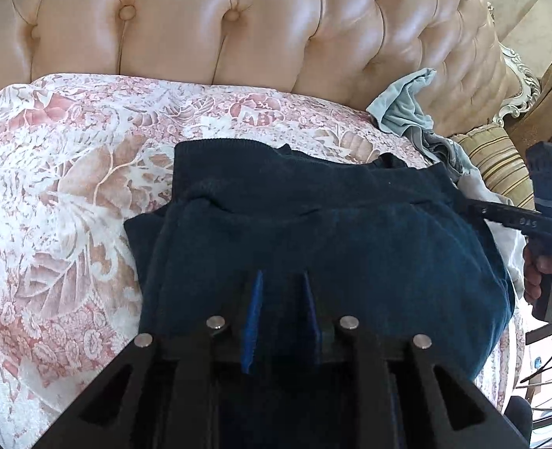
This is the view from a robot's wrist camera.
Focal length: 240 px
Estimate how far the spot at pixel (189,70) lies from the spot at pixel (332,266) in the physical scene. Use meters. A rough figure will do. It's about 0.30 meters.
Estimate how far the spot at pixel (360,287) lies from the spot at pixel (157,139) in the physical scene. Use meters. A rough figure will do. It's about 0.18 meters.
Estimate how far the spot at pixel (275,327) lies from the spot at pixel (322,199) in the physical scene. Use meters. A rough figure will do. It's about 0.09 meters.
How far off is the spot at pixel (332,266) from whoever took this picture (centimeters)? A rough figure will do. Depth: 13 centimeters.
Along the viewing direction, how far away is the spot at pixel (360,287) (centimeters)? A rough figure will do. It's about 12 centimeters away.
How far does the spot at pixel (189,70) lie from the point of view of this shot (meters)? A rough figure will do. Looks like 0.26 meters.
